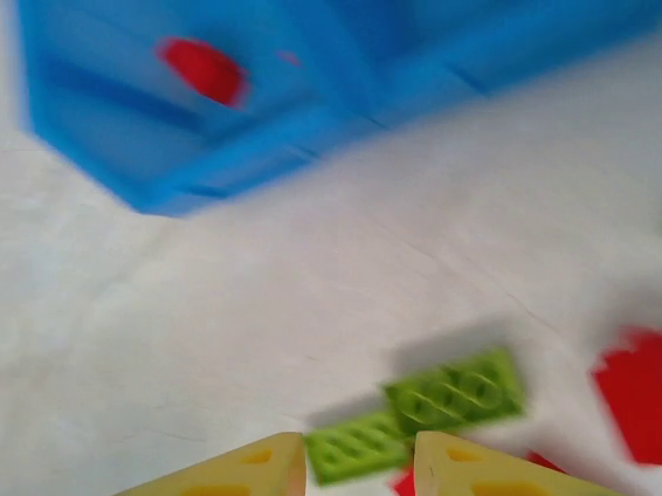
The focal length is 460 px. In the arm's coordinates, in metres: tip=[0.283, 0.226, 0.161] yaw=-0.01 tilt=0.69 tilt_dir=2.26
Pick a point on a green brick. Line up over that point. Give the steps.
Green brick: pixel (471, 391)
Where the gripper would land: (493, 371)
Offset right in the image ~ -0.011 m
Offset up in the image ~ -0.010 m
Image right, in the arm's axes = (cos(yaw), sin(yaw)) = (cos(-0.01), sin(-0.01)) = (1.000, -0.010)
Image up, in the arm's axes = (-sin(yaw), cos(yaw)) = (0.010, 1.000)
Move = offset right * image right + offset up * image up = -0.011 * (1.000, -0.010) + (-0.010) * (0.010, 1.000) = (-0.011, -0.010) m
Goal = tip + move = (0.283, 0.226) + (-0.011, -0.010) = (0.272, 0.216) m
Distance to move = sqrt((-0.011)**2 + (-0.010)**2) = 0.015 m
Lined up to begin with (within 0.02 m)? 0.015 < 0.02, so yes
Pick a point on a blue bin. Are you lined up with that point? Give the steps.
Blue bin: pixel (384, 63)
Where the gripper would land: (493, 371)
Offset right in the image ~ -0.033 m
Offset up in the image ~ 0.133 m
Image right, in the arm's axes = (cos(yaw), sin(yaw)) = (cos(-0.01), sin(-0.01)) = (1.000, -0.010)
Image up, in the arm's axes = (-sin(yaw), cos(yaw)) = (0.010, 1.000)
Move = offset right * image right + offset up * image up = -0.033 * (1.000, -0.010) + 0.133 * (0.010, 1.000) = (-0.032, 0.133) m
Goal = tip + move = (0.283, 0.226) + (-0.032, 0.133) = (0.251, 0.359) m
Distance to move = sqrt((-0.032)**2 + 0.133**2) = 0.137 m
Lined up (within 0.02 m)? 0.137 >= 0.02, so no
